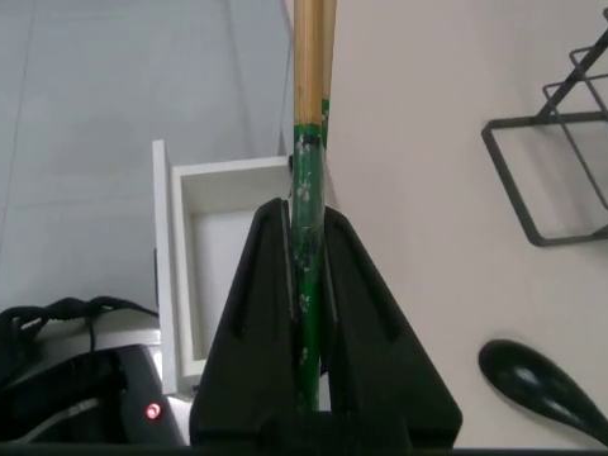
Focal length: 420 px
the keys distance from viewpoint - No keys in view
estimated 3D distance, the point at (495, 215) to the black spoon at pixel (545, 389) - 147 mm
